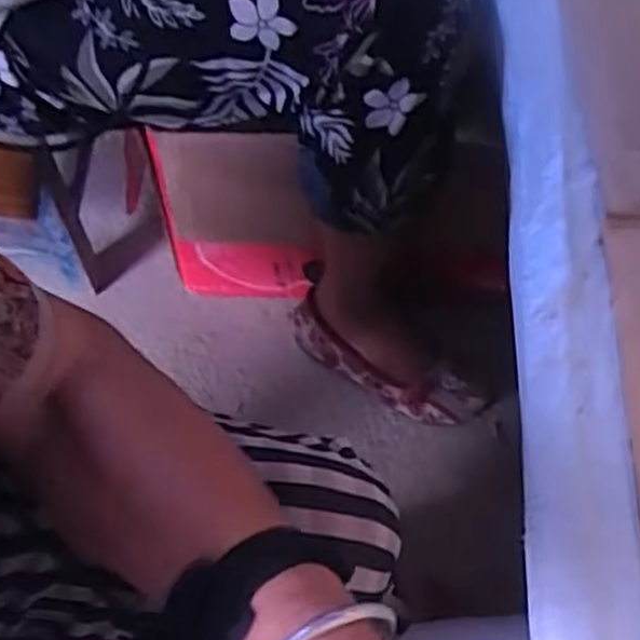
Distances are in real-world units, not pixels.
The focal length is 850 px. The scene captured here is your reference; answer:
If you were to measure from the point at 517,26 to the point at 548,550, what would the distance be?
0.412 metres

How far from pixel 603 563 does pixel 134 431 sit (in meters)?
0.244

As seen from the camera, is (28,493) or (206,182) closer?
(28,493)

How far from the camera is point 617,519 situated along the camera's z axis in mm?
421

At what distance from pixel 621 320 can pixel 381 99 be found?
0.832ft

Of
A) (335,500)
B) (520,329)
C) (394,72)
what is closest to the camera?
(335,500)

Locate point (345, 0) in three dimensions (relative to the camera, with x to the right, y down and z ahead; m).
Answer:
(0.019, -0.216, 0.606)

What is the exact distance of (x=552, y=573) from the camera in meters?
0.418

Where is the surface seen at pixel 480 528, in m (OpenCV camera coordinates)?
(0.169, 0.219, 0.868)

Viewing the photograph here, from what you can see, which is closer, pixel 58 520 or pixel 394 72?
pixel 58 520

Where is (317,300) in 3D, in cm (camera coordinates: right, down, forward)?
(-0.1, -1.9, 90.6)

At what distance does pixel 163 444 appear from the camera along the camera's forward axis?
0.331m

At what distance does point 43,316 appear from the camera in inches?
13.19

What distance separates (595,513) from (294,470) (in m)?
0.166

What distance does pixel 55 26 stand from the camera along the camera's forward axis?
0.643 meters

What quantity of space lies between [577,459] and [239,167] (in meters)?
0.453

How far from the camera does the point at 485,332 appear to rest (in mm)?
893

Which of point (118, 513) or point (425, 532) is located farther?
point (425, 532)

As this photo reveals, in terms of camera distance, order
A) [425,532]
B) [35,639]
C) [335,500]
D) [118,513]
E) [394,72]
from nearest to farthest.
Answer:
[118,513]
[335,500]
[35,639]
[394,72]
[425,532]

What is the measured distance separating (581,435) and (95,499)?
25.6 cm

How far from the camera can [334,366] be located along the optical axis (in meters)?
0.930

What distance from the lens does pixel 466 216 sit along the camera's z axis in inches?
28.97

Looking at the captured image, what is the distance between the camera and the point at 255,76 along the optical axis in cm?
69.8
